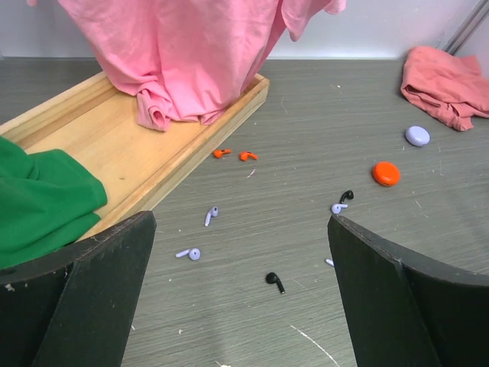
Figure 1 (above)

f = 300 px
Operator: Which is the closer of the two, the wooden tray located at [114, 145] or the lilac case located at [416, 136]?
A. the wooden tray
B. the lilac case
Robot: A. the wooden tray
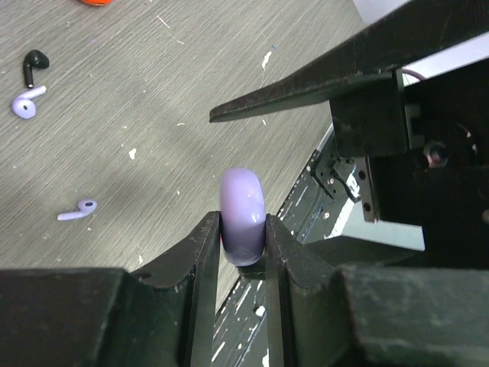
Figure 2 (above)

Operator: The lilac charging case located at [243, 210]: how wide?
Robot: 0.020 m
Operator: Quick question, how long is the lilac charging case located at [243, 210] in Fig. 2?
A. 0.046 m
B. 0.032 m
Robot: A. 0.046 m
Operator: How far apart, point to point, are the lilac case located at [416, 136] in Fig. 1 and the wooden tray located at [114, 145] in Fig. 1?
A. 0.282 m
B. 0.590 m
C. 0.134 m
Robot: B. 0.590 m
